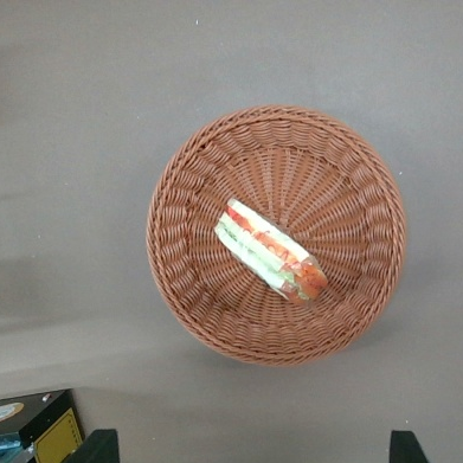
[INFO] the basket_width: 29.1 cm
